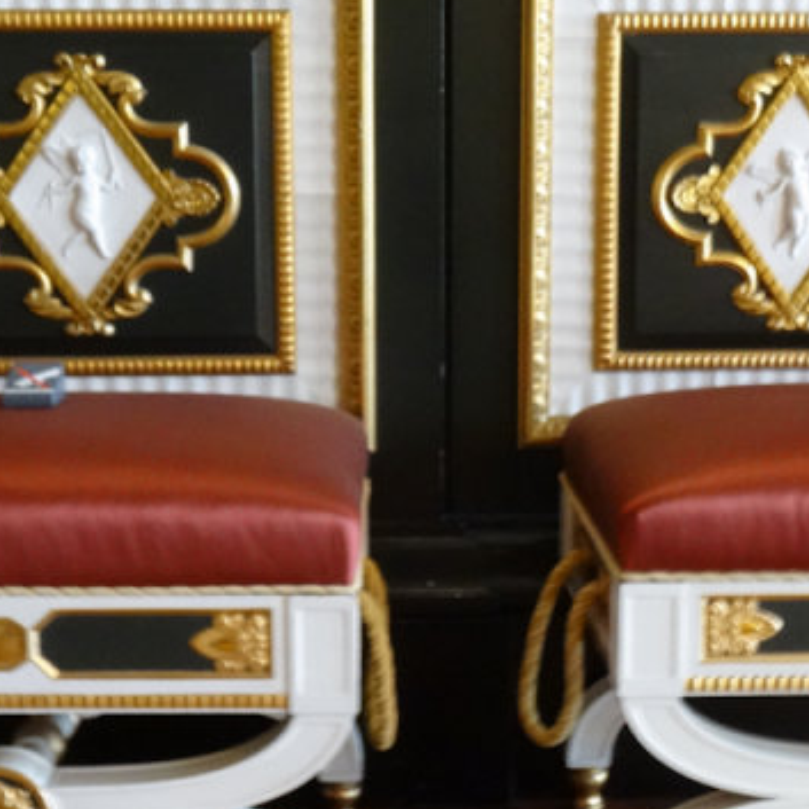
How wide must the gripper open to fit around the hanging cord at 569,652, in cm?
Maybe 5cm.
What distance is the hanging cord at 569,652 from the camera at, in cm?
217cm.
